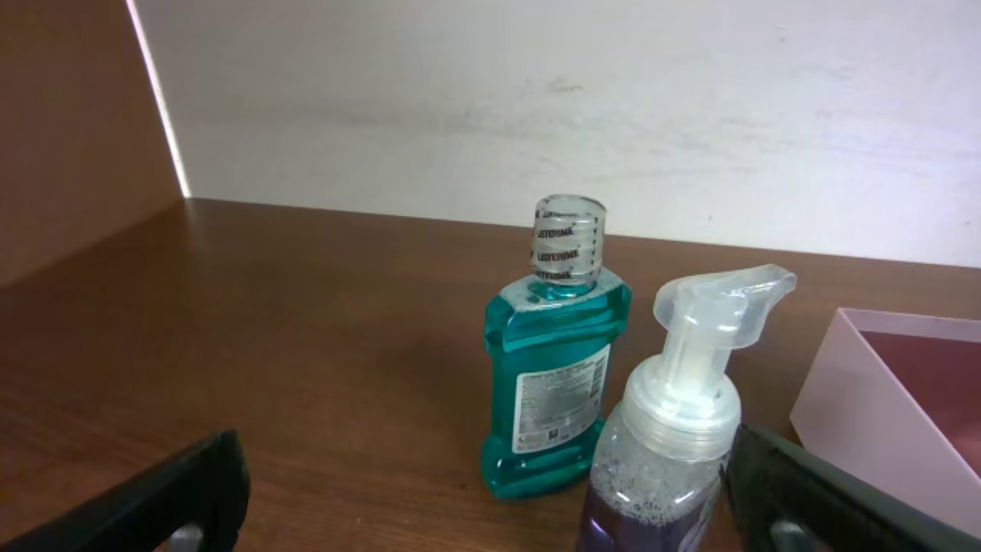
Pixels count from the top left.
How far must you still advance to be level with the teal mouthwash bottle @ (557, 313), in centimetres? 12.5
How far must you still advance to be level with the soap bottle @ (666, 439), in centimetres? 6.0
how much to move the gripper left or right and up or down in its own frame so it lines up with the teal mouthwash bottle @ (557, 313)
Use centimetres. right 3.0 and down 4.2
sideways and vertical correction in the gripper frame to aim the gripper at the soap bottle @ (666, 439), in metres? right 0.061 and down 0.055
